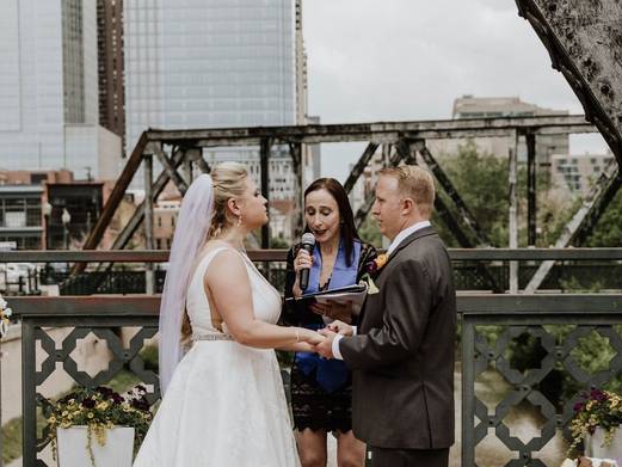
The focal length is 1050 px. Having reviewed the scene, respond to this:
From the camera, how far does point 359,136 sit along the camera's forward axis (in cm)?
1546

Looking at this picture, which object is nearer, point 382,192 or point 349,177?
point 382,192

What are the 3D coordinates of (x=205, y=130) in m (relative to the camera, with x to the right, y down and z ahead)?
(-1.43, -1.39, 14.47)

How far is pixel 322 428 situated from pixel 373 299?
1.17 metres

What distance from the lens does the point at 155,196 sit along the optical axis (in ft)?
47.9

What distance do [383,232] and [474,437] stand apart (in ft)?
5.27

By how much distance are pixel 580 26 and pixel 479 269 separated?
10120 mm

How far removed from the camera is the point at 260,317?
481 centimetres

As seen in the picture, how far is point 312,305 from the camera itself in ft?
16.8

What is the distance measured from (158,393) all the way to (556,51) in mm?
3041

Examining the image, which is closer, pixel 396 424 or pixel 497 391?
pixel 396 424

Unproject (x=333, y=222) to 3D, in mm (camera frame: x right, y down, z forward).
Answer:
(121, -56, 5565)

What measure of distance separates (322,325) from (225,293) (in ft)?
3.48

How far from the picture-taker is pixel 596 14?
13.5ft

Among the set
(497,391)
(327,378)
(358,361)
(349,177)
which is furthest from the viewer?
(497,391)

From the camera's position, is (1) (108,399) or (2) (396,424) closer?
(2) (396,424)

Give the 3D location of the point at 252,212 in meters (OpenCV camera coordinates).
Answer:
(-0.27, -0.10, 4.87)

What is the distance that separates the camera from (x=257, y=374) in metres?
4.84

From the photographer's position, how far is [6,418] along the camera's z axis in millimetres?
37789

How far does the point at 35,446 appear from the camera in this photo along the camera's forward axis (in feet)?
19.5

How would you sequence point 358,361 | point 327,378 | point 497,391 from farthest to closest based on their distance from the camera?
point 497,391
point 327,378
point 358,361

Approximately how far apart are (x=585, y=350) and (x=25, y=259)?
21.2 m

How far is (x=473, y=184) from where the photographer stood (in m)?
58.3
